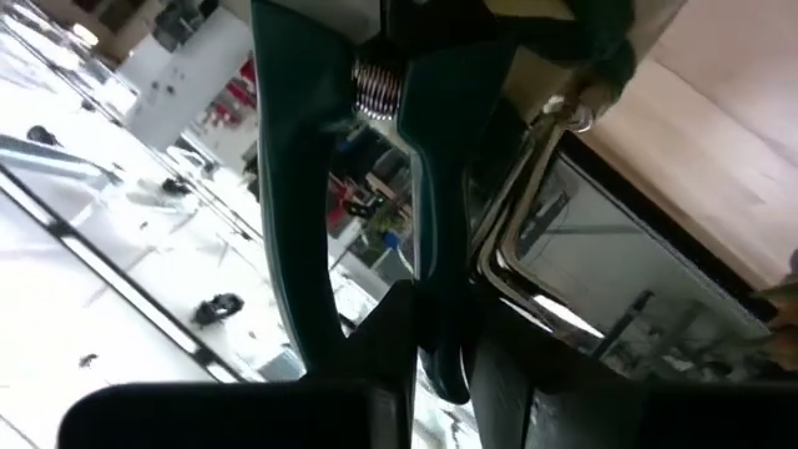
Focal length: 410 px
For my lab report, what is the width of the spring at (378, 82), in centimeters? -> 1.0 cm
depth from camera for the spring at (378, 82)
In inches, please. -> 3.5 in
